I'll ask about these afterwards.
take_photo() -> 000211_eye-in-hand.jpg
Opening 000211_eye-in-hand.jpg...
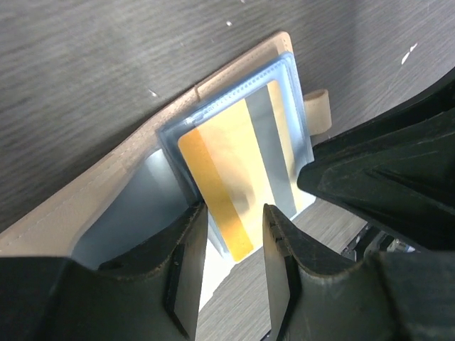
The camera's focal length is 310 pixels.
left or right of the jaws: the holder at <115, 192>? left
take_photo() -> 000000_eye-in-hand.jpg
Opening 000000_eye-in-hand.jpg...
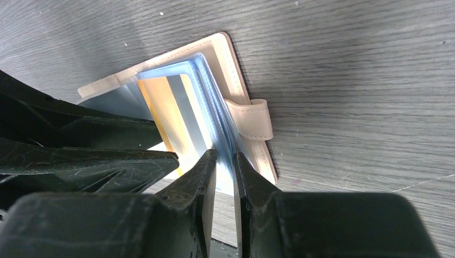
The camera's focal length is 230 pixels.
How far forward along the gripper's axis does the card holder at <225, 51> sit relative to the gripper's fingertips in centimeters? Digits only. 3.0
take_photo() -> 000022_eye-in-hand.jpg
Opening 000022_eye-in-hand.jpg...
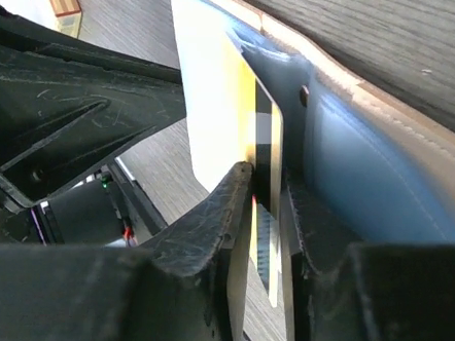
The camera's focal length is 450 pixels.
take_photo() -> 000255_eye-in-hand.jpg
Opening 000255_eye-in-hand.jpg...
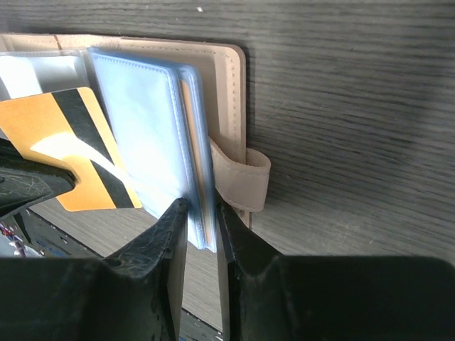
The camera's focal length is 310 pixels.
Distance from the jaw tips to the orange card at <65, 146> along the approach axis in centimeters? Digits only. 3.7
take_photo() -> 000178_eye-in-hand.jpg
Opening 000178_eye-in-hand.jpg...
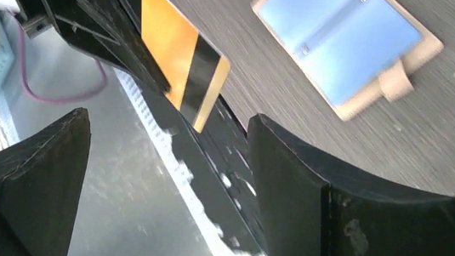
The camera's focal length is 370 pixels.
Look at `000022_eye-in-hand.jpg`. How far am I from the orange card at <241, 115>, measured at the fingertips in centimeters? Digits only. 2.2
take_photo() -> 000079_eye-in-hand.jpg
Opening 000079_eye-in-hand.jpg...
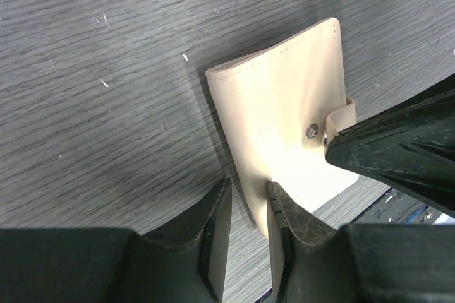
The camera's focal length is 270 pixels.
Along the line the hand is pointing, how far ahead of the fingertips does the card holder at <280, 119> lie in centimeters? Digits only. 1.6
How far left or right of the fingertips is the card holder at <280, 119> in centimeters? 1.7 to the right
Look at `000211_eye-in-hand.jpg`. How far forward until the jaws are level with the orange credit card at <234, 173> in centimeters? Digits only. 1.2
